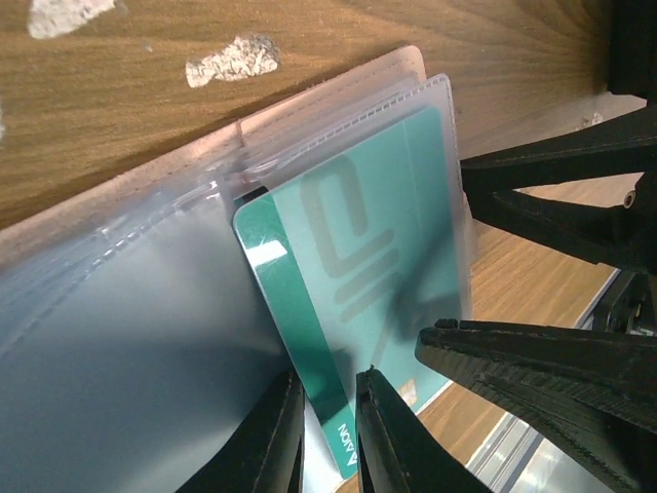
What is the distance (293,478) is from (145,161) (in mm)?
67

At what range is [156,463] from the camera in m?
0.08

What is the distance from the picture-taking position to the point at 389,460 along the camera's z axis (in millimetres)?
62

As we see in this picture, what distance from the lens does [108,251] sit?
0.06 metres

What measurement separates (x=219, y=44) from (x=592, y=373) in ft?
0.29

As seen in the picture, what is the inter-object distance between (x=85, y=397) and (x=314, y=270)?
45 mm

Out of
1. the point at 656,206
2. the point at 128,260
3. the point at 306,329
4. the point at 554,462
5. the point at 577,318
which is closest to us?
the point at 128,260

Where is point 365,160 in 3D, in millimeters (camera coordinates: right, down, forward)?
(8, -18, 83)

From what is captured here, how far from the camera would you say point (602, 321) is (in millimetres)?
320

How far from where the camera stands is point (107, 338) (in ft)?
0.21

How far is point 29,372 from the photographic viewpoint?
5.9cm

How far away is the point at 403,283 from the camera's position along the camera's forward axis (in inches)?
3.97

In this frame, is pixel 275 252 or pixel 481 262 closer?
pixel 275 252

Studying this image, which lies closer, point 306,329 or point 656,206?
point 306,329

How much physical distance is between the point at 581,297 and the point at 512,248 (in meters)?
0.15

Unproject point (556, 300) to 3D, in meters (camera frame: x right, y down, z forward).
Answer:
(0.139, 0.030, 0.242)

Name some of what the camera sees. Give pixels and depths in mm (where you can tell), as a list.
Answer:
- clear sleeve (123,339)
- teal credit card (349,267): 87 mm

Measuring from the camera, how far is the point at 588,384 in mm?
73
